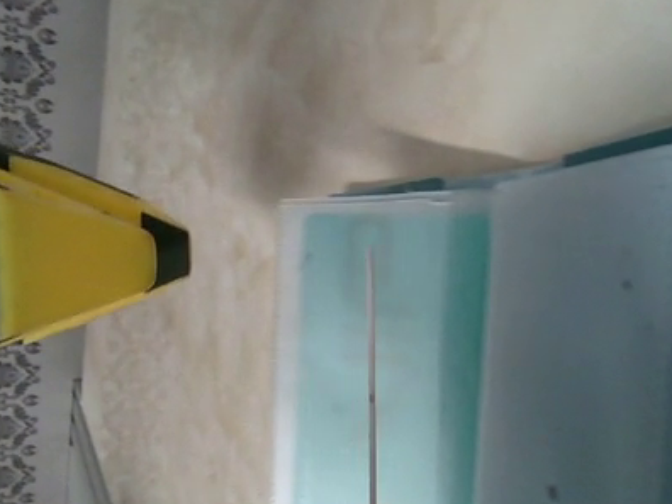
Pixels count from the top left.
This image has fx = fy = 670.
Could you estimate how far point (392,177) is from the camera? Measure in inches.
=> It's roughly 7.5 inches from the lens.
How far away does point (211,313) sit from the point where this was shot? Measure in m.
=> Roughly 0.324 metres.
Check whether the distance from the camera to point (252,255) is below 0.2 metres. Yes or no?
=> No
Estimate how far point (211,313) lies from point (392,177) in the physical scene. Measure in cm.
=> That's roughly 16.1 centimetres.
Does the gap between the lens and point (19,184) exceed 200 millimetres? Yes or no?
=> No
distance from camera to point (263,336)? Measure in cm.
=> 26.6 centimetres.
